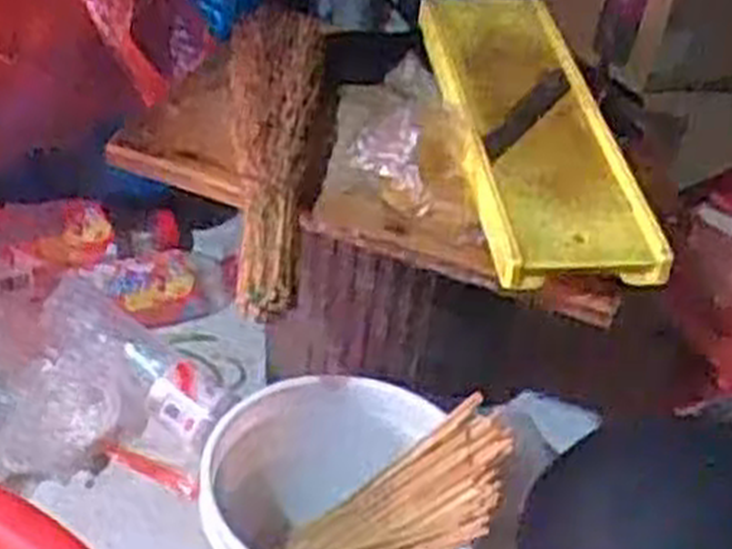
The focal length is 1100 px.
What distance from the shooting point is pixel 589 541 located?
0.857m

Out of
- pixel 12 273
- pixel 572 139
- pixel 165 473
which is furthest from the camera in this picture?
pixel 12 273

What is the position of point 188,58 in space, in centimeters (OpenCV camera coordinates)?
(-15.4, -18.6, 94.6)

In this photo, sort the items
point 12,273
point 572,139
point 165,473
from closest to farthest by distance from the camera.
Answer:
point 572,139, point 165,473, point 12,273

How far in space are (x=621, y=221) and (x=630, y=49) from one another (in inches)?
20.45

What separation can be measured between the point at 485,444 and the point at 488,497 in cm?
3.9

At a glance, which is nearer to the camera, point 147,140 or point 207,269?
point 147,140

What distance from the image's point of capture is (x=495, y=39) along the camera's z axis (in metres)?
0.808

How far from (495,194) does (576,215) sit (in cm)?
5.0

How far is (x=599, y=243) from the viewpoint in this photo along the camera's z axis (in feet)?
2.208

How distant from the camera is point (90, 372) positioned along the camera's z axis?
0.918 metres

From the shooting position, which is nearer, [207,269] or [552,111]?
[552,111]

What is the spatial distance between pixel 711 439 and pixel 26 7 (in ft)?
2.065

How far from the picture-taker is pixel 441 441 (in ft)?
2.455

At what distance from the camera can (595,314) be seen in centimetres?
71.8

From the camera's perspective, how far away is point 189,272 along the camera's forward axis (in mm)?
1026

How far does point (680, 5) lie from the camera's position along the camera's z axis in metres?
1.129

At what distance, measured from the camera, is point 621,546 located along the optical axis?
0.861 meters

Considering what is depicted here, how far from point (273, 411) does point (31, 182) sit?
397 mm

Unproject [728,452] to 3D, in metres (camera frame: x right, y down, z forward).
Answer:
(0.278, 0.138, 0.872)

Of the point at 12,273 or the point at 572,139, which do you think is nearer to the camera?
the point at 572,139

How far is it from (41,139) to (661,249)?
54.9 cm

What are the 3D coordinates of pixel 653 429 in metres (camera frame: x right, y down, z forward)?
(0.221, 0.121, 0.871)
